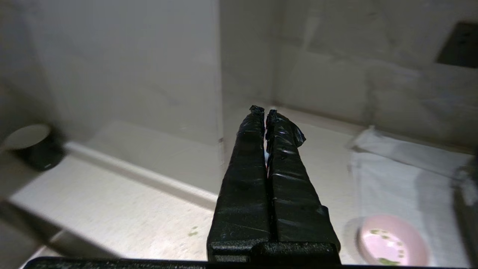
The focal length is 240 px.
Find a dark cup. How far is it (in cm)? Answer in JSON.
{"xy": [32, 143], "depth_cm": 56.9}
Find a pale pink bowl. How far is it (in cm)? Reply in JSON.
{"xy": [390, 243], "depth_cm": 50.3}
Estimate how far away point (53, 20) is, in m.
0.40
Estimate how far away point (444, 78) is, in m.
0.61
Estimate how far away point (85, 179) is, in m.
0.62
